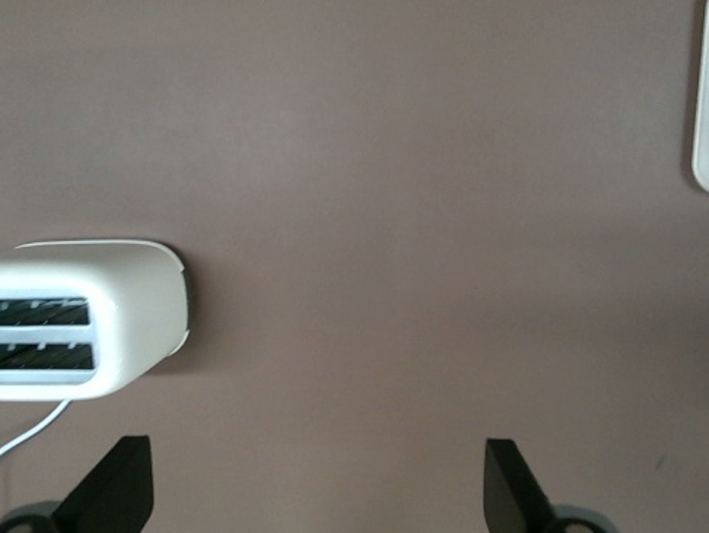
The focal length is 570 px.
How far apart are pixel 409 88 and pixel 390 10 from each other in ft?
0.269

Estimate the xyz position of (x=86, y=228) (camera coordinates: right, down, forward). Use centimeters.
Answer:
(-31.0, -4.4, 65.1)

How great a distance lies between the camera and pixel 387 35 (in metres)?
0.591

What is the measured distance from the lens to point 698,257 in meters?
0.599

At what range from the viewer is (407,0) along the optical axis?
584 millimetres

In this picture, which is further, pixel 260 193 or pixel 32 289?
pixel 260 193

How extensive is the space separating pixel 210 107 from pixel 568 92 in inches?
15.05

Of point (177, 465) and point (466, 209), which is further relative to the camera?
point (177, 465)

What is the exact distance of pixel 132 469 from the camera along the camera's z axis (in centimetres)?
13.8

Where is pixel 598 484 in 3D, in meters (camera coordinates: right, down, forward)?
(0.279, 0.248, 0.646)

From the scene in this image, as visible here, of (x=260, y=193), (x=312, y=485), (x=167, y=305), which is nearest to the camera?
(x=167, y=305)

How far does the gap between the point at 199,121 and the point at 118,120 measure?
0.093m

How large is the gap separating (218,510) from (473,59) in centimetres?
60.0

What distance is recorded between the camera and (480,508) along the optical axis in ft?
2.173

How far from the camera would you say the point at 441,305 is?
630mm

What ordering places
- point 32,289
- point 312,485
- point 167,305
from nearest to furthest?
1. point 32,289
2. point 167,305
3. point 312,485

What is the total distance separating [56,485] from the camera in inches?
27.78

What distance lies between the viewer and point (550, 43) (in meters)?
0.579

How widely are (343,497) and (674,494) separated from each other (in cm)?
37.8

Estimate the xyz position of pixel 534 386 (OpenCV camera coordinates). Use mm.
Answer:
(202, 134, 635)

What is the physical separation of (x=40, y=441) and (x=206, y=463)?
213 millimetres

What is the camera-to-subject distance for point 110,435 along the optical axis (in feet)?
2.260
